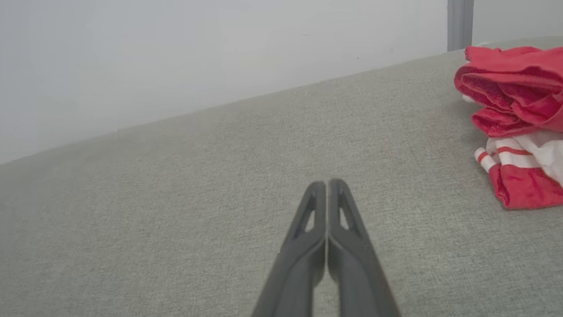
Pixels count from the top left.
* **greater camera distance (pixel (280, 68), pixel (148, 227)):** pixel (280, 68)
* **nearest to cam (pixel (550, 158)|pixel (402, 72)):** pixel (550, 158)
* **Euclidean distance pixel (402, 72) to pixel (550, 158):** 235 mm
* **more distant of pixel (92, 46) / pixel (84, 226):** pixel (92, 46)
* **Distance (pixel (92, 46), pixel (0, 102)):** 245 mm
